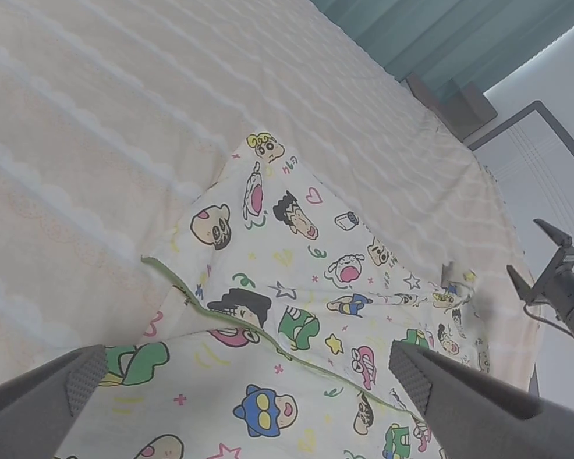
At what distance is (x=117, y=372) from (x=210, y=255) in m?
0.10

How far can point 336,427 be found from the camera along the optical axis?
9.64 inches

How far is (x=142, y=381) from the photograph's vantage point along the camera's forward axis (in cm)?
15.6

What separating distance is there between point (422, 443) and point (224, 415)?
0.874ft

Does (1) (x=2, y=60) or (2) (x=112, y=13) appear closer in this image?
(1) (x=2, y=60)

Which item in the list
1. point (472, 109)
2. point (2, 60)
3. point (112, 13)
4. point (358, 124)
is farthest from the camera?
point (472, 109)

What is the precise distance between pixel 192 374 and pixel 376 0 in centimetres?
155.2

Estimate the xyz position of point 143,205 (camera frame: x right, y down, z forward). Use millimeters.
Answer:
(-114, -18, 223)

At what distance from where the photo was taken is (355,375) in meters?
0.29

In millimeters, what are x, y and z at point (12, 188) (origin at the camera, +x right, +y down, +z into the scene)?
(-188, -25, 156)

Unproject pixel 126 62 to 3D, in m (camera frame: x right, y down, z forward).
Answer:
(-0.172, -0.181, 0.269)

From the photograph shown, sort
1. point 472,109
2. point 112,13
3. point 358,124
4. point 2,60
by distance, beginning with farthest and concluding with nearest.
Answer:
point 472,109 > point 358,124 > point 112,13 > point 2,60

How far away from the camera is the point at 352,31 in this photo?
4.167 feet

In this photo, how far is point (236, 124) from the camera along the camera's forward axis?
0.34 meters

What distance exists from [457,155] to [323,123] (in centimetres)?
59.4

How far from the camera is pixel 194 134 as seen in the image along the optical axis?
289 mm

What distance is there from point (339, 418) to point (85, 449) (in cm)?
20.6

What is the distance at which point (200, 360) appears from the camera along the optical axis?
18.3 cm

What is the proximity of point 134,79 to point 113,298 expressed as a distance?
226 millimetres

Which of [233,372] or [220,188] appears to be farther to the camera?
[220,188]

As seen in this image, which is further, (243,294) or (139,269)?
(243,294)

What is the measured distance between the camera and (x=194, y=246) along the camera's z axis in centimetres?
20.8

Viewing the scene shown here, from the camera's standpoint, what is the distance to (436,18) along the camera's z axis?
1168mm
